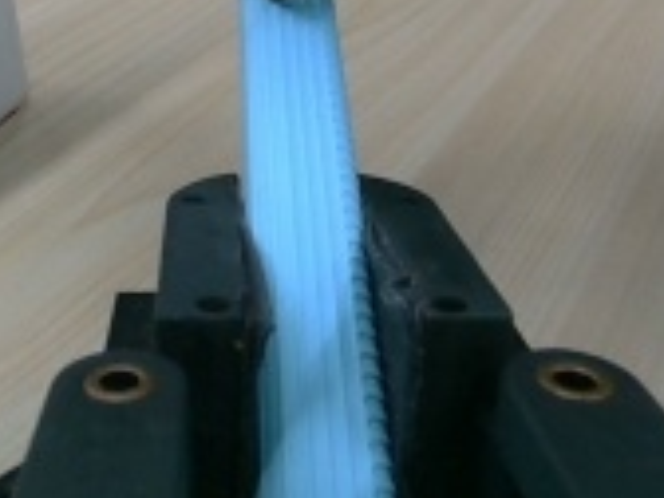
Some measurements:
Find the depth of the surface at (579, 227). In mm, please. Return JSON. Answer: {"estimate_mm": 236}
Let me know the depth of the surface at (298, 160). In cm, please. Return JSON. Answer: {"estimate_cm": 9.0}
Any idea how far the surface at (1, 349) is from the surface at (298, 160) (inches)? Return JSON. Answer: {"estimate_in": 5.3}
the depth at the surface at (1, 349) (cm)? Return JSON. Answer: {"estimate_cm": 19.6}
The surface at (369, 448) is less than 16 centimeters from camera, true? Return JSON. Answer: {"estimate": true}
